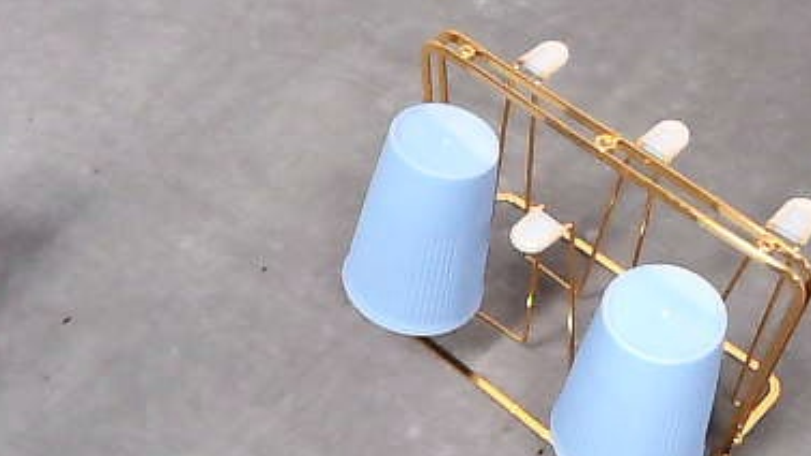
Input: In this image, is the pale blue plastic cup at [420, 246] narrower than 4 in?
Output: yep
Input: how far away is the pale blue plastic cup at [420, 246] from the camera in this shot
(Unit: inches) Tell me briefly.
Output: 18.7 in or so.
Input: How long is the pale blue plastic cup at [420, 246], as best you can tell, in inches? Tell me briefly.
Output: Estimated 4.7 in.
